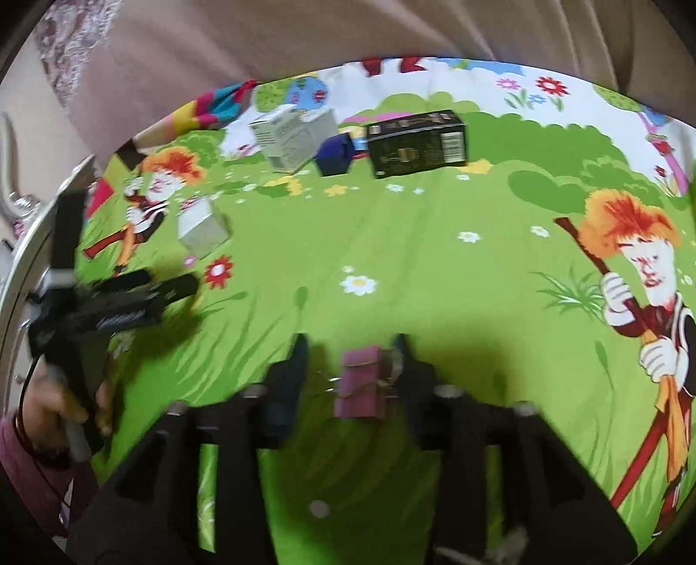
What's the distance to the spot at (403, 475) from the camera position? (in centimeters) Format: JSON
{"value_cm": 8.9}

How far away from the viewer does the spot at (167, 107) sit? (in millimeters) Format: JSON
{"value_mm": 398}

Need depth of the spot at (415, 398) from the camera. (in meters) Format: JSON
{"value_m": 0.078}

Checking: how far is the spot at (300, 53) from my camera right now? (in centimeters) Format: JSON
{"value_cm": 33.2}

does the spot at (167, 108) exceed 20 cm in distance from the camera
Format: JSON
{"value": true}

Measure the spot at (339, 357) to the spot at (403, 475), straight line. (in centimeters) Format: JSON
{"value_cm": 6.8}

